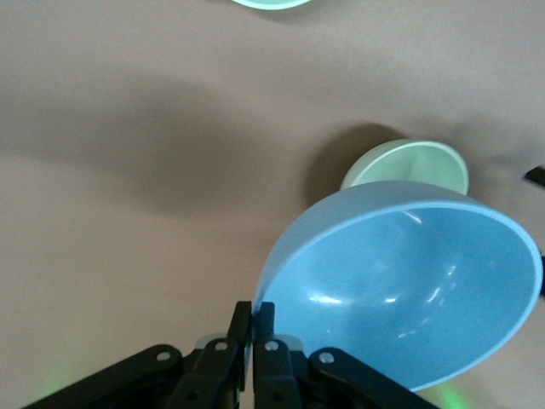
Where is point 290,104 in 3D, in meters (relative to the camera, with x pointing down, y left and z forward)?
(-0.098, -0.015, 0.310)

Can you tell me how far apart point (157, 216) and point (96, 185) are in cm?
6.5

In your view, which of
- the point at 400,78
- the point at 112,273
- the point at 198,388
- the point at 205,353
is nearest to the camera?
the point at 198,388

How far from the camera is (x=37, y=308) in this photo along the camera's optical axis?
0.382 m

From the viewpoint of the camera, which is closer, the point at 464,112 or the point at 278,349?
the point at 278,349

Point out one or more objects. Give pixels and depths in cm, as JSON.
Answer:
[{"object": "green bowl", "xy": [409, 165], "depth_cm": 34.6}]

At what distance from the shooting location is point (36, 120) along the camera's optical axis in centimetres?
28.2

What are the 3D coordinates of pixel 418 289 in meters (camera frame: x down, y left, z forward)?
(0.049, -0.086, 0.197)

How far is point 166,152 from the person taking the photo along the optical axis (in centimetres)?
31.4

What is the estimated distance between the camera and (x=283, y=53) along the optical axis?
0.286 metres

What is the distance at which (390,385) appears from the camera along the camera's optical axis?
0.316 ft

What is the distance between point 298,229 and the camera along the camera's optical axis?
0.146 meters

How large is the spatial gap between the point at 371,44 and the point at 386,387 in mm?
287

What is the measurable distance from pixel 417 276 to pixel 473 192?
0.263 metres

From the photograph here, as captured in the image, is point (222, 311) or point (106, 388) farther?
point (222, 311)

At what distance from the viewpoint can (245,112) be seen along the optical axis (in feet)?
1.009

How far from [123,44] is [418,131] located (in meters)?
0.290

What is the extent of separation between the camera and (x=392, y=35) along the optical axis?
0.293 meters
